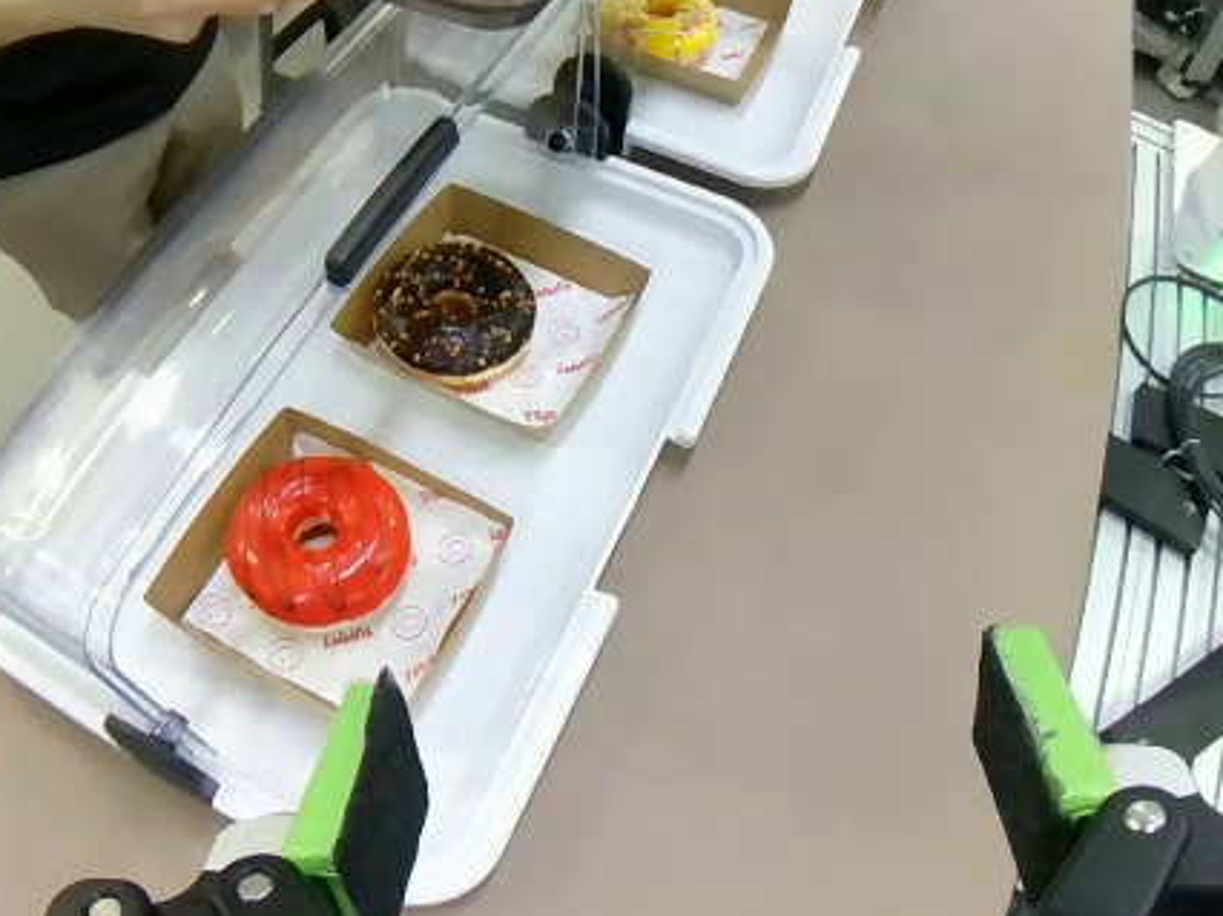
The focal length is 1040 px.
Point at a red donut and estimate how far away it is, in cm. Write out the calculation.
Pixel: (320, 535)
Edges: (228, 542), (409, 542)
Apparent span = 409 - 228 = 181 px
Real span ≈ 9.1 cm
Depth = focal length × real span / apparent span = 1040 × 9.1 / 181 = 52.3 cm
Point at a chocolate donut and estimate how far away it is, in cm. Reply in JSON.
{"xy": [452, 311], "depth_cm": 58.6}
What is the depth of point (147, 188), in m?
0.965
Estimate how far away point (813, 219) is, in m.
0.690
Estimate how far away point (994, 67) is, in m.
0.813
